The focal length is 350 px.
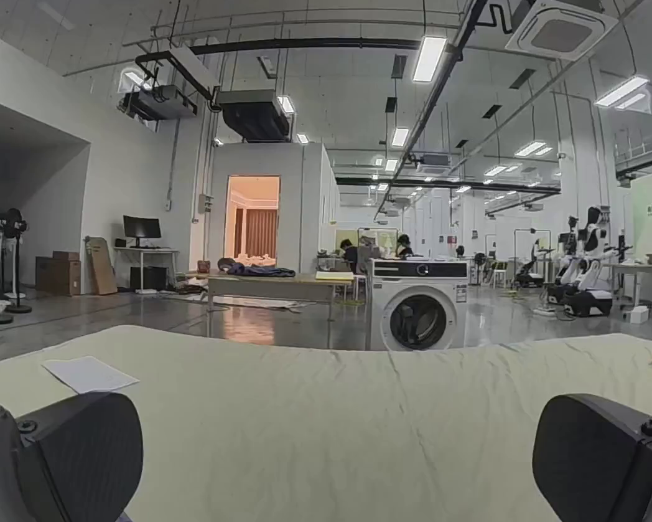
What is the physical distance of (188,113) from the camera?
6.06 m

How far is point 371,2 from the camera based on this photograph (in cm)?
507.0

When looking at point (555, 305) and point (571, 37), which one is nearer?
point (571, 37)

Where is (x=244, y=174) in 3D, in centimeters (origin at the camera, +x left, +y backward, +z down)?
(169.6, -703.7, -177.7)

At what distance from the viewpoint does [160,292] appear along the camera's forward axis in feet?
18.74

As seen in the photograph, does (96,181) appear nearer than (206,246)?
Yes

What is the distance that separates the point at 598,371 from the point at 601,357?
14.7cm

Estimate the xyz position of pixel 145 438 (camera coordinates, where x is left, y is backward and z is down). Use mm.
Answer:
(298, -495, 300)

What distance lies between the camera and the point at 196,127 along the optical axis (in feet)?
20.96

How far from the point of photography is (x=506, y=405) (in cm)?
66.0

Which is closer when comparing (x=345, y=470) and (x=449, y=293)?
(x=345, y=470)

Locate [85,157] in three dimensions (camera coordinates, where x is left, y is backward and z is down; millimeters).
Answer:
(3730, -4469, -1491)

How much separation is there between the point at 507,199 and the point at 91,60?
1080.5 centimetres

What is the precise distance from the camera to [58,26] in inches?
193.66

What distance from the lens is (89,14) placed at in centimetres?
484.8

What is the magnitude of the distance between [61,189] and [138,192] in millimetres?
1508

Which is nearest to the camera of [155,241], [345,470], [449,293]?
[345,470]

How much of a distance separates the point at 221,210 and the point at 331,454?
699.1 cm

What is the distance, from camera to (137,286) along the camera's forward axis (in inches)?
216.20

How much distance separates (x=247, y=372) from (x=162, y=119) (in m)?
6.91

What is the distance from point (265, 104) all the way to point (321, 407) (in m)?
5.74

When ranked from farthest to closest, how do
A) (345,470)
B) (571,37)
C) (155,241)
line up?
(155,241) > (571,37) > (345,470)

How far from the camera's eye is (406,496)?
1.345ft
